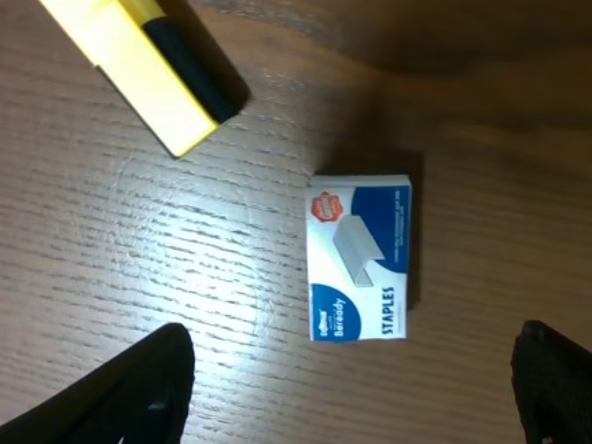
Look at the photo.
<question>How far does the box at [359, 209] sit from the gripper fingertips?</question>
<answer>1.8 in</answer>
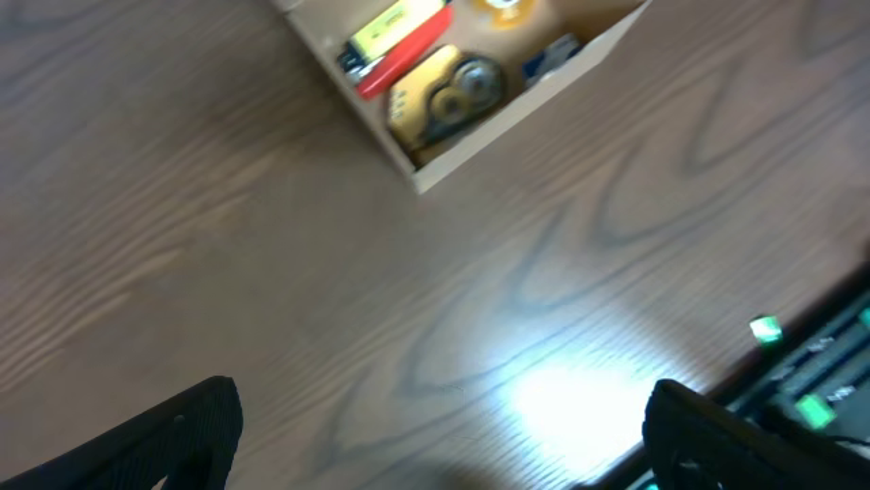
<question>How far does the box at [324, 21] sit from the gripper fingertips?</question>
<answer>11.9 in</answer>
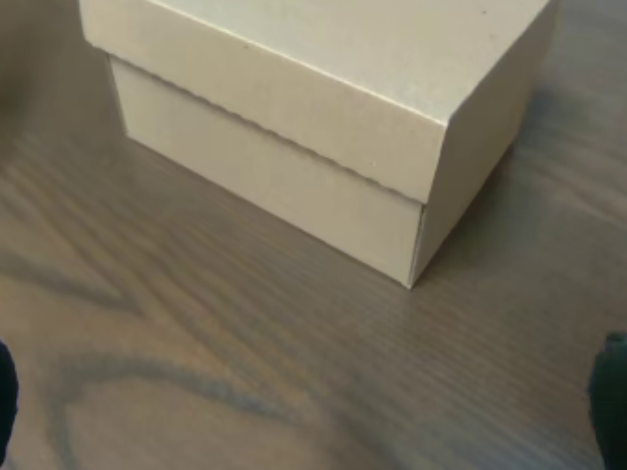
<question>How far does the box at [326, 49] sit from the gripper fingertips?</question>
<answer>6.5 in</answer>
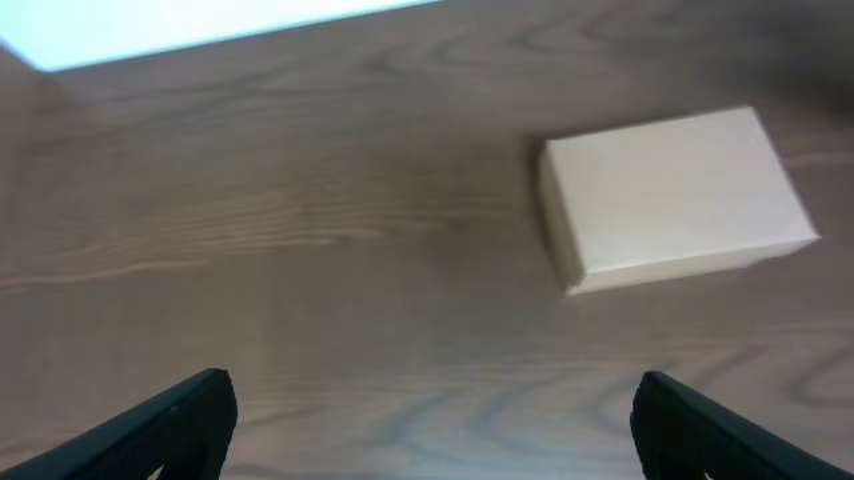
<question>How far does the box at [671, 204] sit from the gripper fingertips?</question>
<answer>14.1 in</answer>
